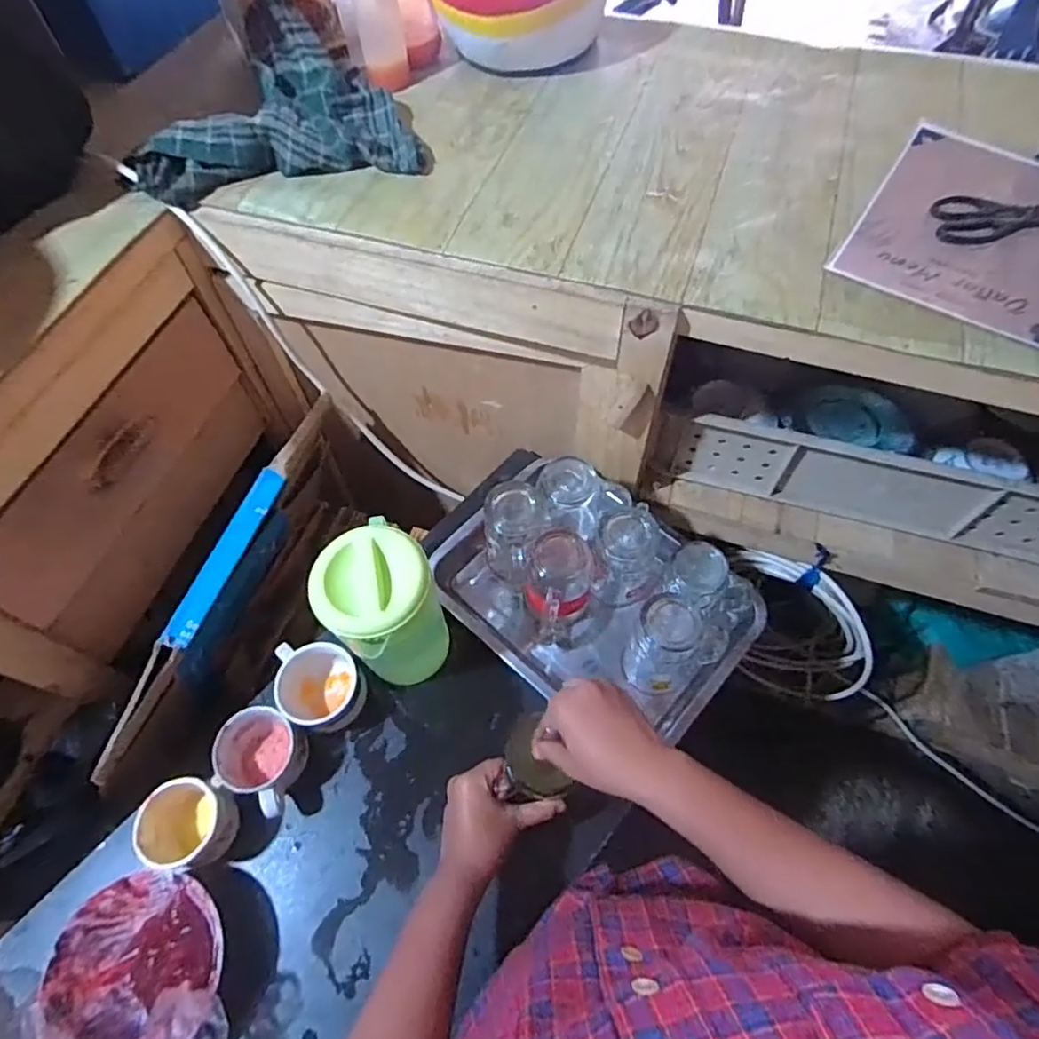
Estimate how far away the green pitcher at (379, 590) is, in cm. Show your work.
Edge pixels: (327, 545), (444, 663)
Real size ≈ 17.1 cm
Size in the image = √((444 − 327)² + (663 − 545)²) = 166 px
Focal length ≈ 610 px
Depth = focal length × real size / size in the image = 610 × 17.1 / 166 = 62.8 cm
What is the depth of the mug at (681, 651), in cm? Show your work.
Edge pixels: (698, 607), (628, 686)
Real size ≈ 11.4 cm
Size in the image = √((698 − 628)² + (686 − 607)²) = 106 px
Depth = focal length × real size / size in the image = 610 × 11.4 / 106 = 65.6 cm
